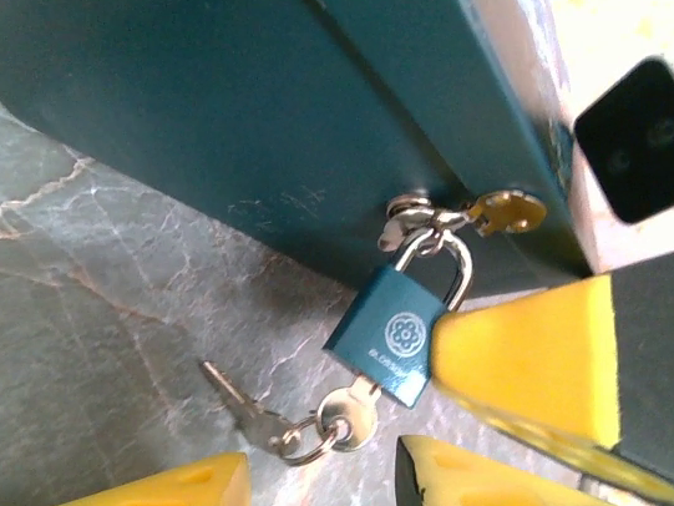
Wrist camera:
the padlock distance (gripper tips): 3.1 centimetres
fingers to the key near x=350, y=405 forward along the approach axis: 1.8 centimetres
